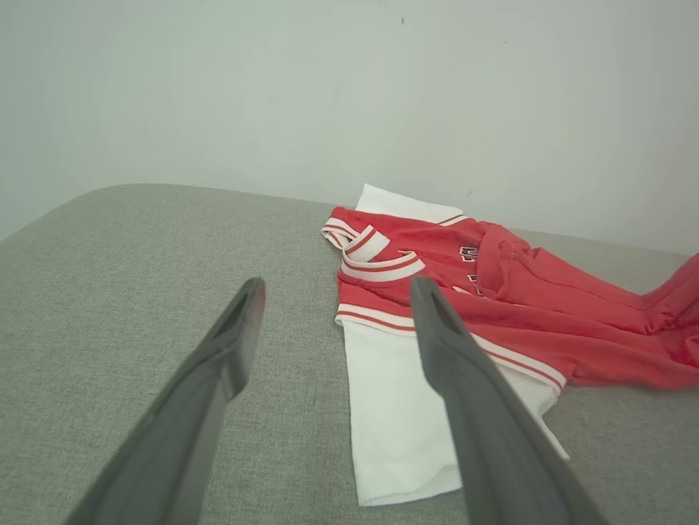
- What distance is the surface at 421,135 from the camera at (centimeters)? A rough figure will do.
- About 62 cm.
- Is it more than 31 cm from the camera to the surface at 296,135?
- Yes.
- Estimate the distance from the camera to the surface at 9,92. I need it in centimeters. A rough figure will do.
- About 55 cm.
